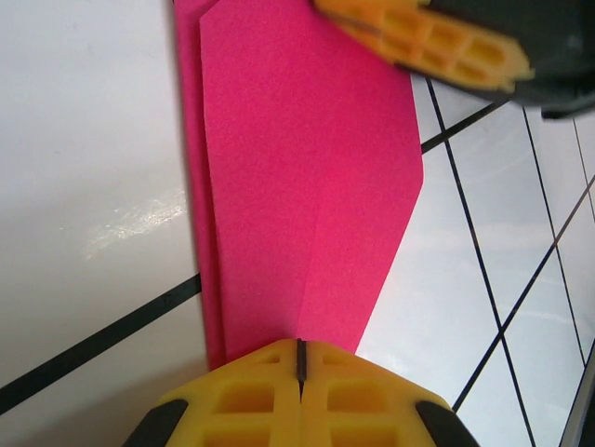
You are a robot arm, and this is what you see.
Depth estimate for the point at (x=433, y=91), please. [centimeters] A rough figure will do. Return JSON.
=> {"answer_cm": 15}
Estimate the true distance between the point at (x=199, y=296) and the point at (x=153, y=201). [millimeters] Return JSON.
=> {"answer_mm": 24}
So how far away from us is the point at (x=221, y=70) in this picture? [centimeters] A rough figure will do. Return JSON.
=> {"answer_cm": 9}
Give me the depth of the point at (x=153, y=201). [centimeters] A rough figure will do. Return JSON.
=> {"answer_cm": 8}
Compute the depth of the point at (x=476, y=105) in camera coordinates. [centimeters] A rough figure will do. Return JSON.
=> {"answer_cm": 18}
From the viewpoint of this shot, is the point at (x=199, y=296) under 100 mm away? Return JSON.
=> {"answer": true}
